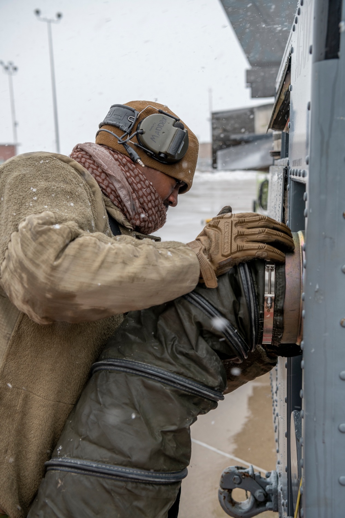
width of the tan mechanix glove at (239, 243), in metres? 0.10 m, roughly.
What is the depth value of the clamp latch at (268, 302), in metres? Estimated at 1.25 m.
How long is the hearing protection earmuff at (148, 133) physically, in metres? 0.20 m.
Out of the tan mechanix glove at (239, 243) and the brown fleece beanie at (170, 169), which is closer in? Looks like the tan mechanix glove.
